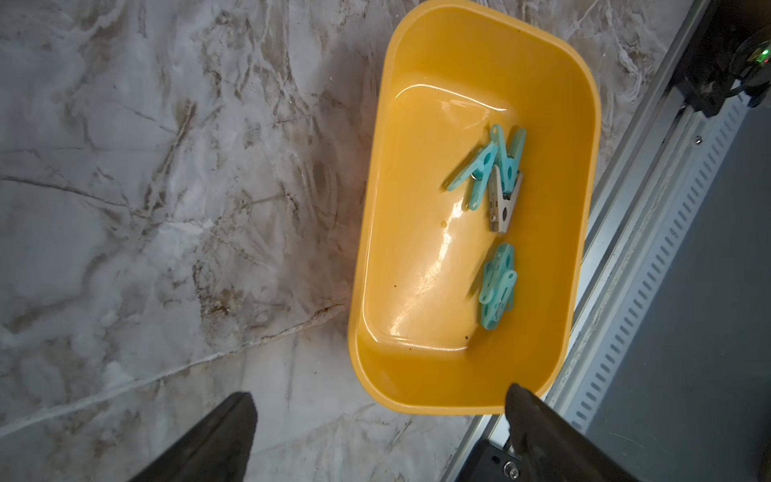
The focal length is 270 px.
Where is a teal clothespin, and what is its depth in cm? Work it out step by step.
Pixel: (499, 278)
Opposite edges: (491, 328), (505, 243)
Apparent span = √((505 − 491)² + (328 − 243)²) = 86 px
True span ≈ 7.4 cm
Depth = focal length × true span ÷ apparent span = 270 × 7.4 ÷ 86 = 23.2 cm
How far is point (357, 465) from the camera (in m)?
0.235
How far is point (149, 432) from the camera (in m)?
0.195
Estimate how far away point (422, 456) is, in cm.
25.0
